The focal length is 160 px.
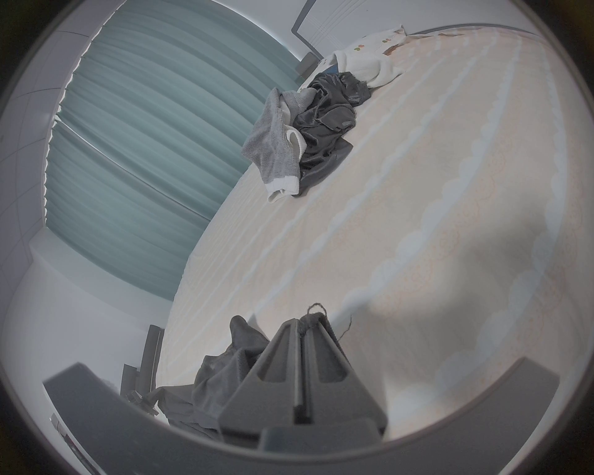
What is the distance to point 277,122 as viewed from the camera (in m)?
0.221

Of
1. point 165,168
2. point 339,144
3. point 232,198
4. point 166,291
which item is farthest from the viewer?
point 166,291

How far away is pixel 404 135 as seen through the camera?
5.87 inches

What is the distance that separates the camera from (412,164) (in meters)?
0.127

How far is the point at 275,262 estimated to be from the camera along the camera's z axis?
8.68 inches

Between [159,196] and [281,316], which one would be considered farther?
[159,196]

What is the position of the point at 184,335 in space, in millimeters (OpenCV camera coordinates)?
(-368, 322, 409)

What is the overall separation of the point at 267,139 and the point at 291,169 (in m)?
0.123

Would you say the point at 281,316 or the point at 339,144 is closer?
the point at 281,316

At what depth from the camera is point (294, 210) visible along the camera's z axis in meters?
0.251

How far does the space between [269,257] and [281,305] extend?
8.4cm

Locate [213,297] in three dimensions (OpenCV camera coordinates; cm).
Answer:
(-20.0, 14.5, 34.5)

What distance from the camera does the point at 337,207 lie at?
0.181m

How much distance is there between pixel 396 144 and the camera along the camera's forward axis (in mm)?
154

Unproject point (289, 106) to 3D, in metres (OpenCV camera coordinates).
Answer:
(-0.013, -0.244, 0.249)

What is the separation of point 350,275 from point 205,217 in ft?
5.748

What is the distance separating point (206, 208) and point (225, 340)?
1583 millimetres

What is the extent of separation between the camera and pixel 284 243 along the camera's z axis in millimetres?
226

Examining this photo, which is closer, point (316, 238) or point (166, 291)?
point (316, 238)

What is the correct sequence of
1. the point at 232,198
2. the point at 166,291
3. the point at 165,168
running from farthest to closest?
the point at 166,291, the point at 165,168, the point at 232,198

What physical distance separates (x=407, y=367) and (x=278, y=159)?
0.312 metres

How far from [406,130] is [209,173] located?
158.2 centimetres

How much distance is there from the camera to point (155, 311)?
1.702 meters
